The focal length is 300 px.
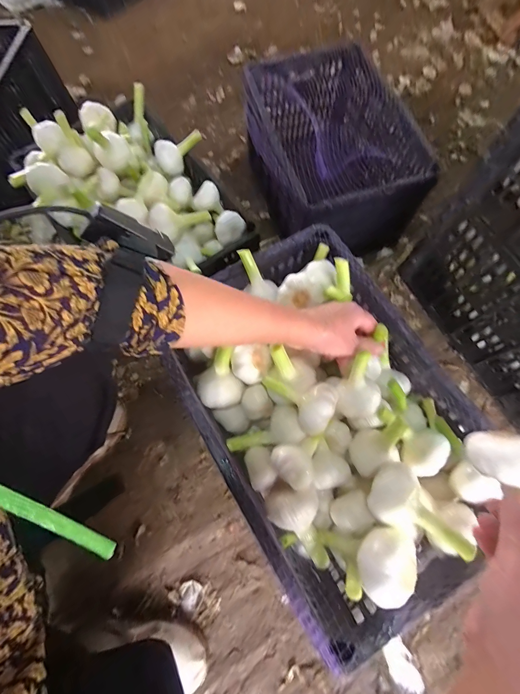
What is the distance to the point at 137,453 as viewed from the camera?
1.853 ft

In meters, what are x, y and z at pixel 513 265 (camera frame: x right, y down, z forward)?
(0.371, -0.119, 0.440)

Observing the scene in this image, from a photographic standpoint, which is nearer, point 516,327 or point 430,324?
point 516,327

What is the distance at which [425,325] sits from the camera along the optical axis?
63.6 cm

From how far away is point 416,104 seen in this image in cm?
101.8

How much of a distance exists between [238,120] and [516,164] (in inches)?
36.82

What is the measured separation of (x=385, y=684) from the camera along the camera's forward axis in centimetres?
44.2

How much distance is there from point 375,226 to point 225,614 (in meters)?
0.81

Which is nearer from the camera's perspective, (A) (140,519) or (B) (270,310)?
(B) (270,310)

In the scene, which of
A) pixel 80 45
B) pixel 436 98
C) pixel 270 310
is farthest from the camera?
pixel 80 45

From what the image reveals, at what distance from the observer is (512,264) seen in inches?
17.30

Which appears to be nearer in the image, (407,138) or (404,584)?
(404,584)

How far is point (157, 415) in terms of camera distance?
58.5 centimetres

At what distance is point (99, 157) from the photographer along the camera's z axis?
556mm

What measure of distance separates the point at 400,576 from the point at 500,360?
0.43m

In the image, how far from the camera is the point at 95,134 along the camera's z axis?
511 millimetres

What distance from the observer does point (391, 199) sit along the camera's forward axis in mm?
623

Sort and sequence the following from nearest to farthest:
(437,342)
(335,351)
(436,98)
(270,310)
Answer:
(270,310) < (335,351) < (437,342) < (436,98)

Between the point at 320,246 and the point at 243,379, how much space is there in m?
0.22

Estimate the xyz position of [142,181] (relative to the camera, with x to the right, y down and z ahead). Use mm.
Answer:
(-213, -300, 545)

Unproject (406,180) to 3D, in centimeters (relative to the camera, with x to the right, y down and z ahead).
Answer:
(28.5, -32.5, 58.4)

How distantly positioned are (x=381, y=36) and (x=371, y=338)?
1.39 meters

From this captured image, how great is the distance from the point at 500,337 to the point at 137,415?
67.2 cm
